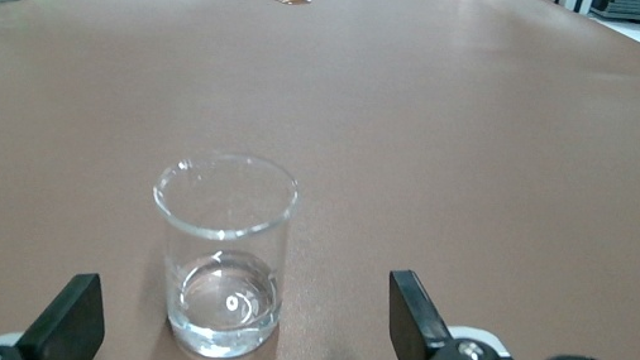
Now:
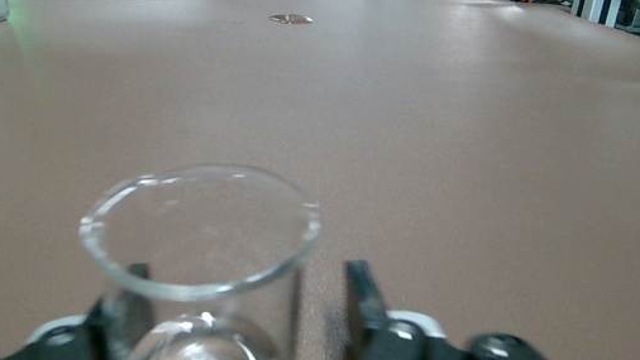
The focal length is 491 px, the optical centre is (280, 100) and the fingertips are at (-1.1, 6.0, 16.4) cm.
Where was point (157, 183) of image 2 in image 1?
[193, 166]
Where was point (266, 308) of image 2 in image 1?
[269, 250]
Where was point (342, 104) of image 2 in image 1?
[334, 88]
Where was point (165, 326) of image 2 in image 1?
[201, 256]
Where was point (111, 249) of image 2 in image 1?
[168, 206]
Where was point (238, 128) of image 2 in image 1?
[245, 109]
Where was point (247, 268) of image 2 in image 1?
[253, 220]
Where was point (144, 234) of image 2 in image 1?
[185, 198]
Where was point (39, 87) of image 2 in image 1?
[73, 68]
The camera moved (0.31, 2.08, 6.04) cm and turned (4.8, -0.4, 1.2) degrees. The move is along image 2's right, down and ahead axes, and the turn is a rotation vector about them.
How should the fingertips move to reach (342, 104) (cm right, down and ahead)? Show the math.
In image 1: (334, 88)
Lens distortion: small
Corrected for the turn = (334, 88) rotated by (-4.8, 0.4, -1.2) degrees = (338, 128)
Shift in y = 128 − 104 = 24 px
Pixels from centre = 128 − 100 = 28 px
Depth = (focal length × move down − pixels from centre × move ahead) ÷ shift = (491 × 2.08 − 28 × 6.04) ÷ 24 = (1021.28 − 169.12) ÷ 24 = 852.16 ÷ 24 = 35.5 cm
Right of the camera = (x − centre x) × depth ÷ focal length = (342 − 280) × 35.5 ÷ 491 = 4.5 cm
Down from the camera = (y − centre y) × depth ÷ focal length = (104 − 100) × 35.5 ÷ 491 = 0.3 cm
Offset = (right, down, depth) − fingertips = (4.5, 0.3, 35.5) − (-1.1, 6.0, 16.4) = (5.6, -5.7, 19.1) cm
Between the fingers? no
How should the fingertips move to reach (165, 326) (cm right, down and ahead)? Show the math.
In image 1: (201, 256)
Lens distortion: small
Corrected for the turn = (201, 256) rotated by (-4.8, 0.4, -1.2) degrees = (206, 304)
Shift in x = 206 − 165 = 41 px
Pixels from centre = 206 − 280 = -74 px
Depth = (focal length × move right − pixels from centre × move ahead) ÷ shift = (491 × 0.31 − (-74) × 6.04) ÷ 41 = (152.21 − (-446.96)) ÷ 41 = 599.17 ÷ 41 = 14.6 cm
Right of the camera = (x − centre x) × depth ÷ focal length = (165 − 280) × 14.6 ÷ 491 = -3.4 cm
Down from the camera = (y − centre y) × depth ÷ focal length = (326 − 100) × 14.6 ÷ 491 = 6.7 cm
Offset = (right, down, depth) − fingertips = (-3.4, 6.7, 14.6) − (-1.1, 6.0, 16.4) = (-2.3, 0.7, -1.8) cm
Between the fingers? maybe
